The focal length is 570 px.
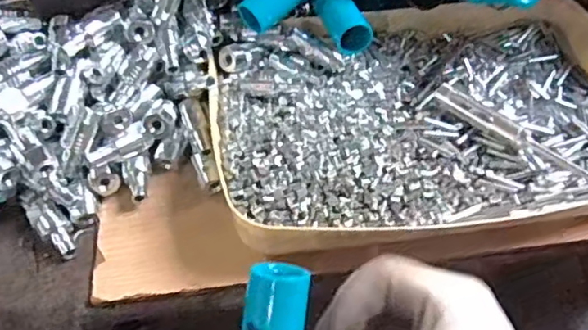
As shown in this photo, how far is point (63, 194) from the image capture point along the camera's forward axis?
1.376 ft

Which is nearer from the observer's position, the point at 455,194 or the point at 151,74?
the point at 455,194

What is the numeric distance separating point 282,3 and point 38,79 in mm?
196

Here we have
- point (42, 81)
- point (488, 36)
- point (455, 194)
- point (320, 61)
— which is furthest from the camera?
point (488, 36)

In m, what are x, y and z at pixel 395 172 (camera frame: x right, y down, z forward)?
(0.073, 0.005, 0.401)

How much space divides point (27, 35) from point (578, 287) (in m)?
0.529

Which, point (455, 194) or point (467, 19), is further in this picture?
point (467, 19)

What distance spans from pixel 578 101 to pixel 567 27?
83mm

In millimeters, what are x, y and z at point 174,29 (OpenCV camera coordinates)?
(-99, -112, 474)

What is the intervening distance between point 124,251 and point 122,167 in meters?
0.067

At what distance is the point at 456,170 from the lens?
1.338ft

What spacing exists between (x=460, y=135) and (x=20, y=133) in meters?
0.323

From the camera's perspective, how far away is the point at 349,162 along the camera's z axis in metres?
0.407

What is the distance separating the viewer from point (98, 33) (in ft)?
1.463

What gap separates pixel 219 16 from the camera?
476 mm

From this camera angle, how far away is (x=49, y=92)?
436 millimetres

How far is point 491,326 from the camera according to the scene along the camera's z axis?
27.4 centimetres

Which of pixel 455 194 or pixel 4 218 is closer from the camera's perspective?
pixel 455 194

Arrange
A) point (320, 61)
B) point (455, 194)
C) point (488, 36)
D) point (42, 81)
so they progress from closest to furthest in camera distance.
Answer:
point (455, 194) → point (42, 81) → point (320, 61) → point (488, 36)

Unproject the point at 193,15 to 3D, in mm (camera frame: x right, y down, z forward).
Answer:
(-85, -126, 482)

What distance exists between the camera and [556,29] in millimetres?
514

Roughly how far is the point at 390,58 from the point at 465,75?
69mm

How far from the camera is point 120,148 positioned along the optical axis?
429 mm
